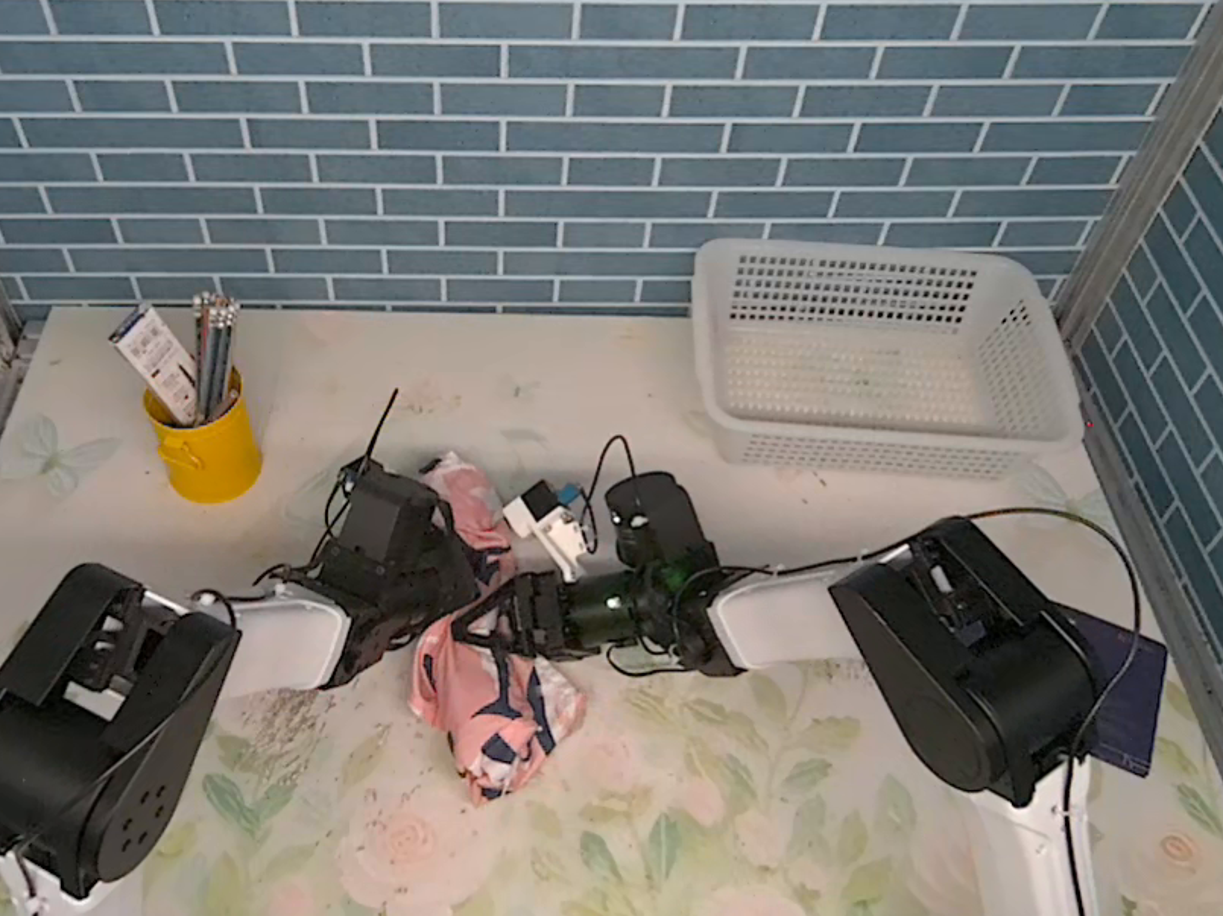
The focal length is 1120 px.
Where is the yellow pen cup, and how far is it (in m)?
(213, 459), 1.023 m
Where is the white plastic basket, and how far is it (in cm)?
(839, 359), 121.4 cm
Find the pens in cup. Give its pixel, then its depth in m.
(213, 319), 1.001 m
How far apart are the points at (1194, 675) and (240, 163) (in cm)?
101.3
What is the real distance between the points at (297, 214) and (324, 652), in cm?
57.8
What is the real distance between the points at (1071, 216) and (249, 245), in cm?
86.1
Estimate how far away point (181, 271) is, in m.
1.212
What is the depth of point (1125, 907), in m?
0.850
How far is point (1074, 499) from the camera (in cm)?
110.2
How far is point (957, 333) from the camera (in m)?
1.216
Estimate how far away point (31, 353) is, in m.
1.220
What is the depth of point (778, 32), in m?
0.997
